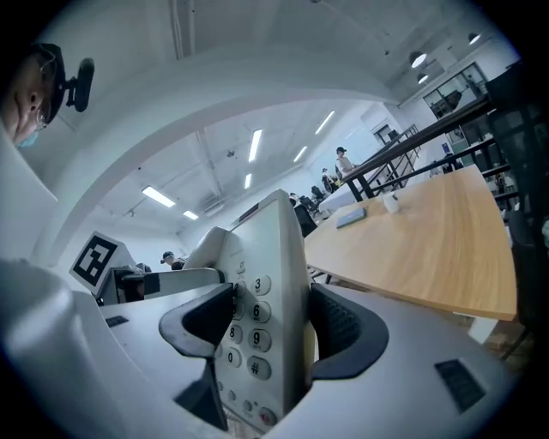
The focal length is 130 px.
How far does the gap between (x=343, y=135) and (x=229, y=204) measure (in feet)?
19.546

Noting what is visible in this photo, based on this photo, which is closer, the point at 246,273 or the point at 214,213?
the point at 246,273

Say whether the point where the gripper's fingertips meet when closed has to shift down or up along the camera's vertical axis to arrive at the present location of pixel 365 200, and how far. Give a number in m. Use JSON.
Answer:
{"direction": "up", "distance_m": 0.227}

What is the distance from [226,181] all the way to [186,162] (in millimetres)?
2275

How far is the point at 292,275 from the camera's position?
0.079 metres

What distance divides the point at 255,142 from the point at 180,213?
13.348 feet

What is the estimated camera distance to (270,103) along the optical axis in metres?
1.186

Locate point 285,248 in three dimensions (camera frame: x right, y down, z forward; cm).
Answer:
(0.9, 2.0, 9.0)

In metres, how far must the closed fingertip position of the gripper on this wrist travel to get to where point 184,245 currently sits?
7.093

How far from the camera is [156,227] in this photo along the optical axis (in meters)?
4.208

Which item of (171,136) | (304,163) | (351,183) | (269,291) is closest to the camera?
(269,291)

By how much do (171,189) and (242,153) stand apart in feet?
8.502

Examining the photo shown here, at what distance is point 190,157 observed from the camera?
9.298 ft

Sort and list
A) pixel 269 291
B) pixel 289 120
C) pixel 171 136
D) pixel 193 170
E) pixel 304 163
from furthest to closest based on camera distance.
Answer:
pixel 304 163 → pixel 289 120 → pixel 193 170 → pixel 171 136 → pixel 269 291

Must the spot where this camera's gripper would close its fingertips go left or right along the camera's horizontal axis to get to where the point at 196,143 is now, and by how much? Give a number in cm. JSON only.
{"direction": "left", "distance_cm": 179.7}

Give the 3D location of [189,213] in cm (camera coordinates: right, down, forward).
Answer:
(-319.4, -27.4, 450.2)

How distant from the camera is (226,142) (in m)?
3.307

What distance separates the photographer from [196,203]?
496.2 centimetres

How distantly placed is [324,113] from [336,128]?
2.992ft

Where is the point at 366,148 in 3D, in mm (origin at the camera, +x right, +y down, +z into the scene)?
(3608, -2744, 3991)

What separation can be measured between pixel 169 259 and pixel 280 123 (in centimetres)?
482.6

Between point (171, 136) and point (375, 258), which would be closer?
point (375, 258)

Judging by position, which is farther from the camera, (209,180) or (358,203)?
(209,180)

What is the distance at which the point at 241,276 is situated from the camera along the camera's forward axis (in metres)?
0.101

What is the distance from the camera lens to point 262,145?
4.387 metres

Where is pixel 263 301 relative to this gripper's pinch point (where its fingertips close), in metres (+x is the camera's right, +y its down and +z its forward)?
(0.001, 0.001, -0.028)

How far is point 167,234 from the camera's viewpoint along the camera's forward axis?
4833mm
